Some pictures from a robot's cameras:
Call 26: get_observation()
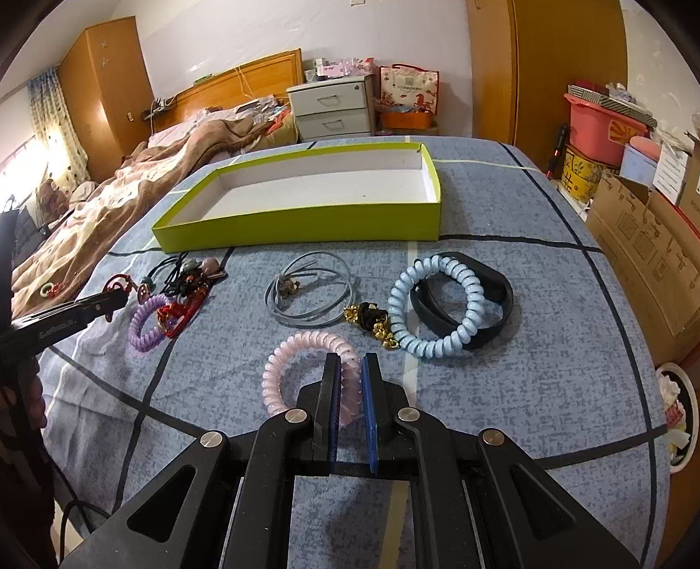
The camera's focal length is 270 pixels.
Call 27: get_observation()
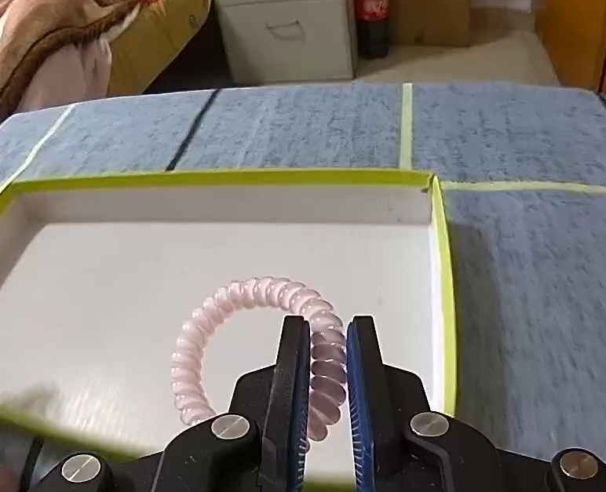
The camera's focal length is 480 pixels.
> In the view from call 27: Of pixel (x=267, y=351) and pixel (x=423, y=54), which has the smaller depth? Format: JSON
{"estimate": "pixel (x=267, y=351)"}
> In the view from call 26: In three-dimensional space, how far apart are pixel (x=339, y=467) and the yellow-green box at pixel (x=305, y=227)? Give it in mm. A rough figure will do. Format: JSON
{"estimate_mm": 162}
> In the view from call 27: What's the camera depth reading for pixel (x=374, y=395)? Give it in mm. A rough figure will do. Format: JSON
{"estimate_mm": 84}
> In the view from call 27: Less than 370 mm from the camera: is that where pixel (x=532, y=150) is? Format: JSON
{"estimate": true}
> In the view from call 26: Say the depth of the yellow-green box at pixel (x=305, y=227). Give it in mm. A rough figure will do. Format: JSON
{"estimate_mm": 202}
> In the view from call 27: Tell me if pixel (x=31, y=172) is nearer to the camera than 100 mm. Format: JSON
{"estimate": false}
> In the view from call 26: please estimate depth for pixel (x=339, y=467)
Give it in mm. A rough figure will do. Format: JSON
{"estimate_mm": 100}
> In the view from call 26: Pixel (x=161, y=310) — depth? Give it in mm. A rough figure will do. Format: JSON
{"estimate_mm": 163}
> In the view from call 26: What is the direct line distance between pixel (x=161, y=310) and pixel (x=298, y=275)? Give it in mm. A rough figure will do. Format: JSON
{"estimate_mm": 107}
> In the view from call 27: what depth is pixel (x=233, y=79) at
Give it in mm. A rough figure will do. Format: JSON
{"estimate_mm": 1430}
